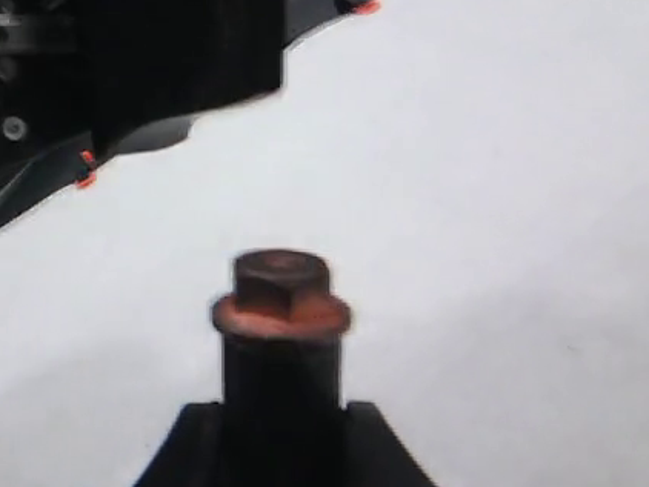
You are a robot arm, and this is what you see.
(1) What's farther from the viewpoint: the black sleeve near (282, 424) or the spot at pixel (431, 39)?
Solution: spot at pixel (431, 39)
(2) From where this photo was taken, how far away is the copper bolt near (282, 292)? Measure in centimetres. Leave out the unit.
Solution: 9.9
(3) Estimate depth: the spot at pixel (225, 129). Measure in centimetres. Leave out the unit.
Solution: 58.1
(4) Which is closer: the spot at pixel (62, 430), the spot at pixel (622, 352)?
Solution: spot at pixel (622, 352)
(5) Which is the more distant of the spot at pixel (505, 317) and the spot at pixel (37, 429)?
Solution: spot at pixel (37, 429)
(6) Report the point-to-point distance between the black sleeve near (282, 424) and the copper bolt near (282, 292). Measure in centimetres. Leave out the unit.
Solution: 1.8
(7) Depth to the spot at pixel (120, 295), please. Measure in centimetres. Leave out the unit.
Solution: 45.9
